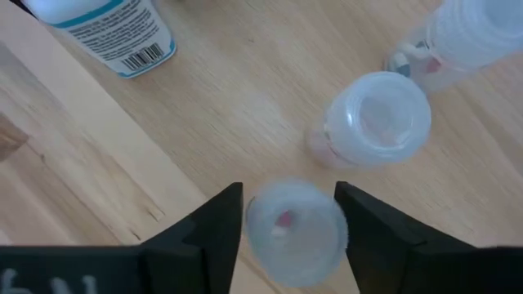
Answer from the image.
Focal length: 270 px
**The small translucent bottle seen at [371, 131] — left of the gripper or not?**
no

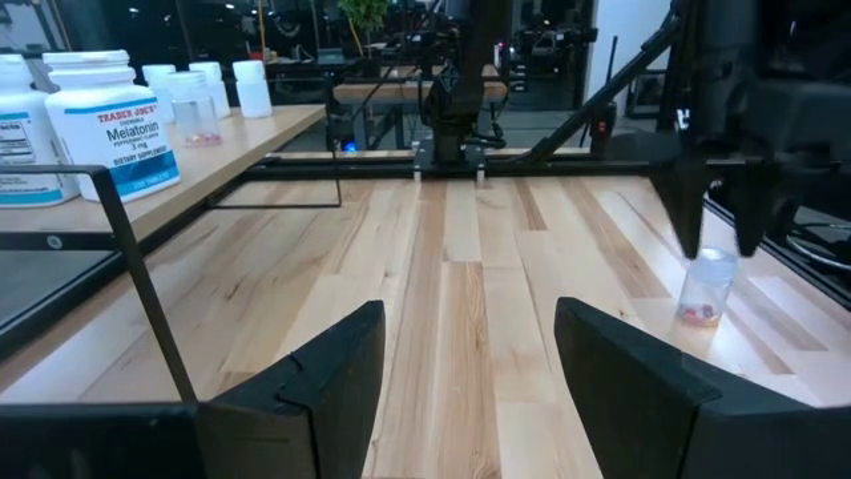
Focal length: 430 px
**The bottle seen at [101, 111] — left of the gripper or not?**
yes

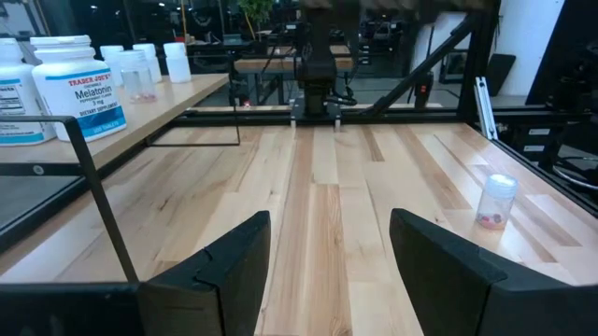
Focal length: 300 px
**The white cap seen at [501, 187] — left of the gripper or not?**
no

